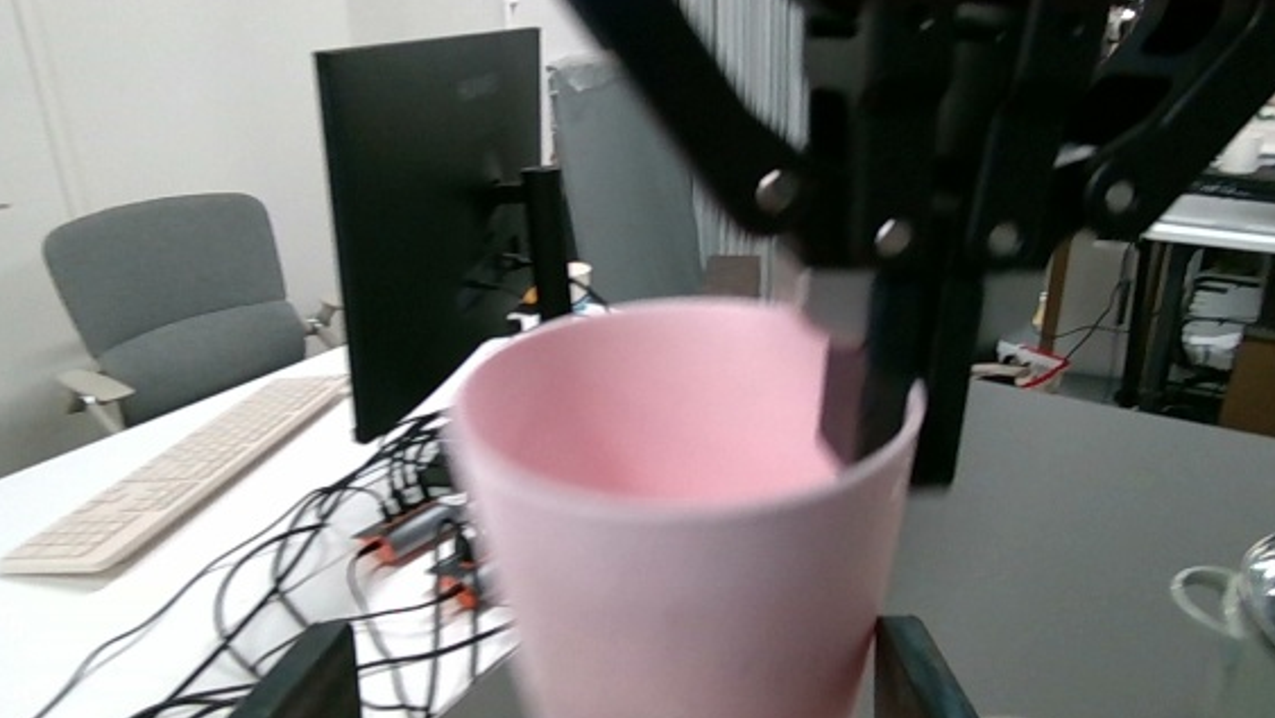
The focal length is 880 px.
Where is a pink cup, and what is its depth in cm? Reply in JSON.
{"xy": [694, 558], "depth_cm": 11.6}
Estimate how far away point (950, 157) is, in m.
0.130
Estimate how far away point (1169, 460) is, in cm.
96.4
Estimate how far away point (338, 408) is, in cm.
114.7
